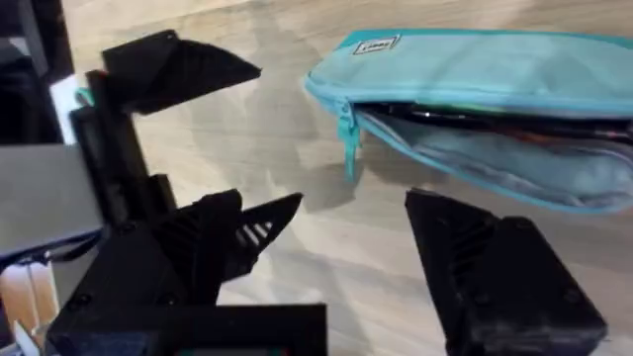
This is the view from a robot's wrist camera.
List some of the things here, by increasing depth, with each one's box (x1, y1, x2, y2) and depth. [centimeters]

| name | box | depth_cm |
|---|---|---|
| light blue pencil case | [306, 30, 633, 213] | 18.9 |
| black pen | [355, 103, 633, 144] | 19.7 |

